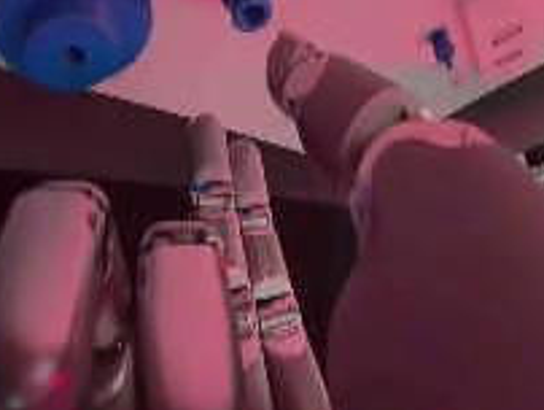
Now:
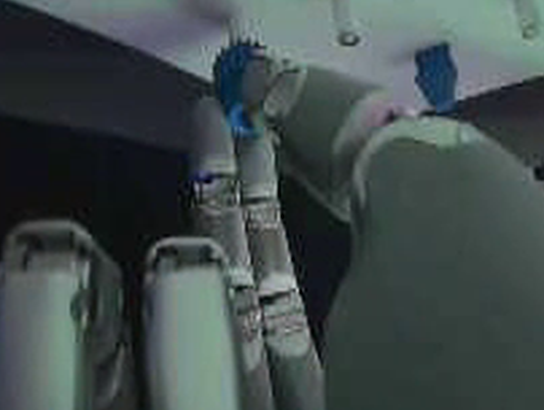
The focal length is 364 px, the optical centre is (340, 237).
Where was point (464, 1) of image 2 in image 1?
[417, 74]
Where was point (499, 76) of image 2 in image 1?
[453, 104]
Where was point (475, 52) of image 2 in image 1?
[432, 96]
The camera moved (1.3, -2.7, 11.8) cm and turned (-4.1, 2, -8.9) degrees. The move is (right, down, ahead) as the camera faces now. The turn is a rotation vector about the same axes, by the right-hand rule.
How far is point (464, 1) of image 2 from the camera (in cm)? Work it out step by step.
Match in image 1: (417, 74)
Lens distortion: too large to triangulate
Estimated depth: about 13.7 cm
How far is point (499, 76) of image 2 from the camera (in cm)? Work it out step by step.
Match in image 1: (453, 104)
Lens distortion: too large to triangulate
Estimated depth: about 21.3 cm
